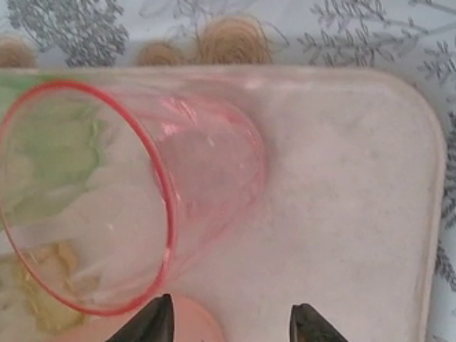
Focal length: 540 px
Prompt: Where is the pale pink tray at pixel x=339, y=235 left-right relative to the gripper fingers, and how far? A rough figure will do.
Response: About 47 mm right, I think.

Prompt: For this image, determine the depth of the pale pink tray at pixel x=339, y=235. A rough figure will do.
Response: Close to 240 mm.

